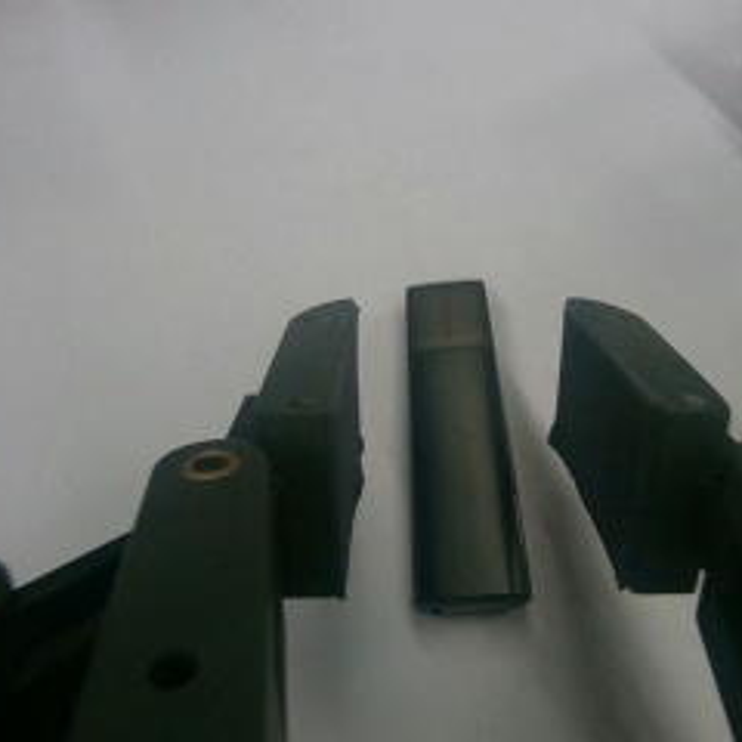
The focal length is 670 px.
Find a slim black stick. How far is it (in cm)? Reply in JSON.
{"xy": [462, 449], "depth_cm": 10.7}
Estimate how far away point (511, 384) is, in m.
0.123
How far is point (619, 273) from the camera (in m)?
0.136
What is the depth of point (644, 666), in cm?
10.2
